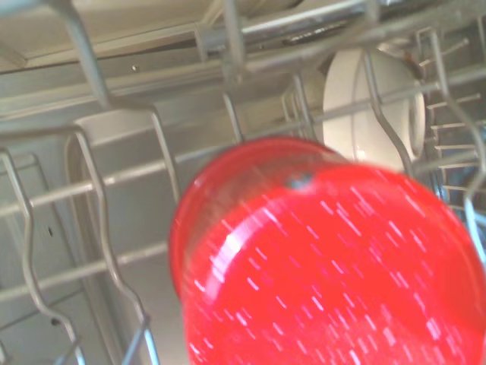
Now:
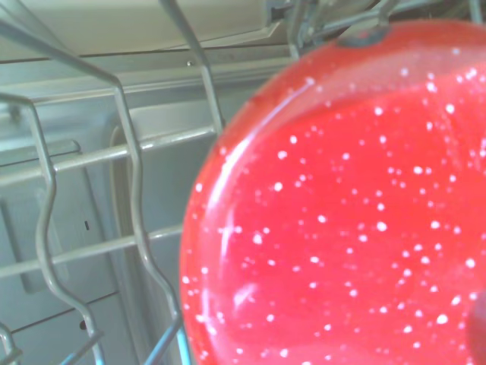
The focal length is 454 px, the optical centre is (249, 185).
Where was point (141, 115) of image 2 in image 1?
[91, 122]
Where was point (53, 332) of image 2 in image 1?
[28, 330]
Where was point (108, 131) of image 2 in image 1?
[62, 142]
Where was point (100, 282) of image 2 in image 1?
[67, 282]
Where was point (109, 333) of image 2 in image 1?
[79, 325]
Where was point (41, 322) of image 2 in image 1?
[16, 322]
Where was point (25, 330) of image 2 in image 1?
[3, 331]
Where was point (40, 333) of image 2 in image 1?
[17, 332]
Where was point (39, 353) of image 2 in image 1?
[18, 350]
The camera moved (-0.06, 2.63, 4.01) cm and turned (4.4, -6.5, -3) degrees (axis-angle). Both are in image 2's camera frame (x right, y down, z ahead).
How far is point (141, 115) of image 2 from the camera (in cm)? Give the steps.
Match in image 1: (91, 122)
Lens distortion: small
Without the rotation = (91, 122) rotated by (-4.4, 6.5, 3) degrees = (150, 152)
Parallax in y = 152 - 115 = 37 px
Pixels from centre = 152 - 185 = -33 px
Depth = (focal length * move down - pixels from centre * move ahead) / parallax = (454 * 2.63 - (-33) * 4.01) / 37 = (1194.02 - (-132.33)) / 37 = 1326.35 / 37 = 35.8 cm
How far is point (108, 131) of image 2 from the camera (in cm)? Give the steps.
Match in image 1: (62, 142)
Lens distortion: small
Without the rotation = (62, 142) rotated by (-4.4, 6.5, 3) degrees = (122, 170)
Parallax in y = 170 - 131 = 39 px
Pixels from centre = 170 - 185 = -15 px
Depth = (focal length * move down - pixels from centre * move ahead) / parallax = (454 * 2.63 - (-15) * 4.01) / 39 = (1194.02 - (-60.15)) / 39 = 1254.17 / 39 = 32.2 cm
